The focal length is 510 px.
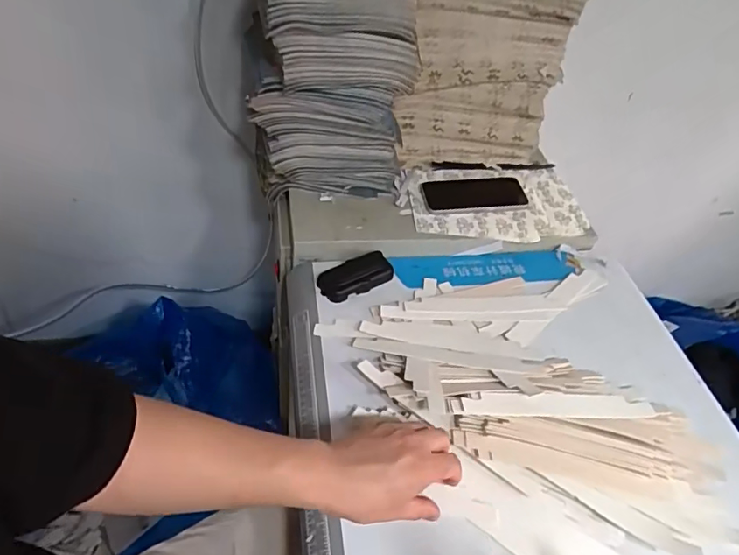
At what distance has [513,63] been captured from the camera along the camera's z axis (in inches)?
30.22

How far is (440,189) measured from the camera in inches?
32.44

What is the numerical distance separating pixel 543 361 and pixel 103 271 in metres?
0.993

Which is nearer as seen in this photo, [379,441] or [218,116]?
[379,441]

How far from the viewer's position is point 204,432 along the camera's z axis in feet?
1.358

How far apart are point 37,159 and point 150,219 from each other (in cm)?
24.7

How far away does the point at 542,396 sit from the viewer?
1.886ft

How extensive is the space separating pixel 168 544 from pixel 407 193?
579 mm

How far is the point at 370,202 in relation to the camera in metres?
0.787

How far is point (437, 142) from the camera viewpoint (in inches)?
33.22

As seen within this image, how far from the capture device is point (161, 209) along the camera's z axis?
1118mm

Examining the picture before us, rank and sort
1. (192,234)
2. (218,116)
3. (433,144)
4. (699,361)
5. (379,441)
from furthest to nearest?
(699,361) → (192,234) → (218,116) → (433,144) → (379,441)

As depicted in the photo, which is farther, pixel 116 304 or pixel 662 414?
pixel 116 304

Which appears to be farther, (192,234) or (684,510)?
(192,234)

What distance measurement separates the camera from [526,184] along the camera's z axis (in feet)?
2.774

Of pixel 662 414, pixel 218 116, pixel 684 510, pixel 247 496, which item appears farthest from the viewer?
pixel 218 116

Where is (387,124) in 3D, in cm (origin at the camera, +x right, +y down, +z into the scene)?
(2.6, -21.7, 72.2)

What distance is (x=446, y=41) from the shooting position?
28.61 inches

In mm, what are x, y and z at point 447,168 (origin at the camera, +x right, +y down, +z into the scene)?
(133, -186, 868)

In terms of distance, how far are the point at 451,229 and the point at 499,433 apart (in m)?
0.326

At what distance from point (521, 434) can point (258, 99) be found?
533mm

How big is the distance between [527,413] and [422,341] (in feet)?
0.503

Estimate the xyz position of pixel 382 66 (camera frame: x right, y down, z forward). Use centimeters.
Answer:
(1.7, -28.0, 67.1)
